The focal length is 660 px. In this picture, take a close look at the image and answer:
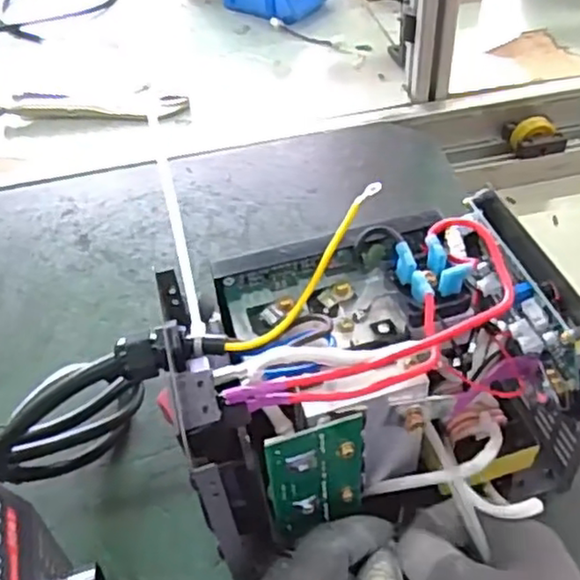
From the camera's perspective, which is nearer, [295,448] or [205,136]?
[295,448]

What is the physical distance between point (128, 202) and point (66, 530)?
0.318m

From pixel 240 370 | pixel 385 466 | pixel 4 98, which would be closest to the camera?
pixel 240 370

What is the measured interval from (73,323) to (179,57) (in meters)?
0.418

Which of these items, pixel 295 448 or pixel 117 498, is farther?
pixel 117 498

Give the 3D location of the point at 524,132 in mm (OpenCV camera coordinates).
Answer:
(257, -173, 720)

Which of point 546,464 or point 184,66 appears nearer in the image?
point 546,464

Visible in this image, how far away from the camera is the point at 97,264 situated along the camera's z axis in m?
0.574

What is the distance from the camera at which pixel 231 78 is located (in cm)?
78.9

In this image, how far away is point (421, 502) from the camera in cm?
37.6

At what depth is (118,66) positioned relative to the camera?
0.800m

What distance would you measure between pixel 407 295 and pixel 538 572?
138mm

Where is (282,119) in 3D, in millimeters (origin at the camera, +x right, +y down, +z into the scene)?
(-8, -196, 752)

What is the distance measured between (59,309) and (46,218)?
0.118 meters

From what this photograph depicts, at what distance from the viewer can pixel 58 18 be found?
93.3 cm

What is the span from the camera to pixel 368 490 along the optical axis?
1.195ft

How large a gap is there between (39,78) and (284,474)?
2.178ft

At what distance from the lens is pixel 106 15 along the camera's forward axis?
0.909m

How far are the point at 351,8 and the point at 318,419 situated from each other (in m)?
0.728

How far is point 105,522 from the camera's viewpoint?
423mm

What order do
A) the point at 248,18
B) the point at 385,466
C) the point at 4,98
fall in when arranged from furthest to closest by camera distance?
the point at 248,18, the point at 4,98, the point at 385,466

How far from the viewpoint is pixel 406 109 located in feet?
2.333

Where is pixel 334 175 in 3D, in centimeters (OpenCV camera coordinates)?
(4.3, -11.1, 63.6)
